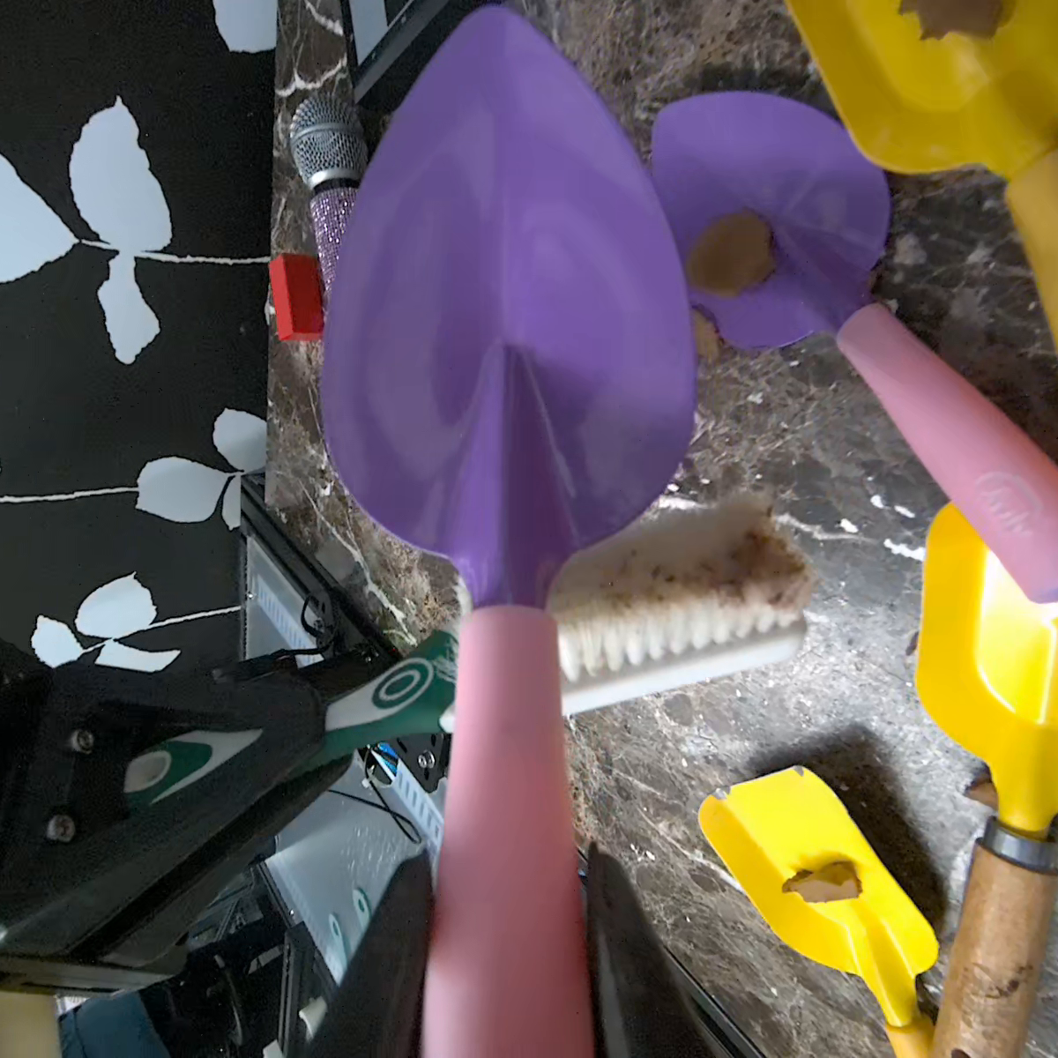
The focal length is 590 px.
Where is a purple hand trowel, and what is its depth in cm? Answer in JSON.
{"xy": [751, 152], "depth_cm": 22.2}
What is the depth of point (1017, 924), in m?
0.188
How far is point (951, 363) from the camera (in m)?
0.198
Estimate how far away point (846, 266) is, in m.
0.211
